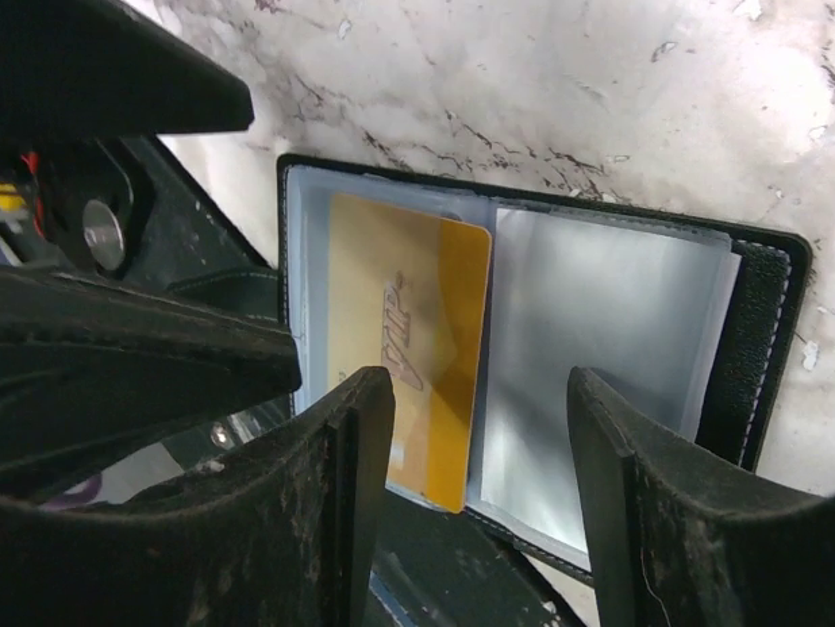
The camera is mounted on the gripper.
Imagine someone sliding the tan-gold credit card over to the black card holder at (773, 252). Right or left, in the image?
Right.

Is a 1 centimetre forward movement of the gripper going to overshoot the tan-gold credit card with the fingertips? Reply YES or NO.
NO.

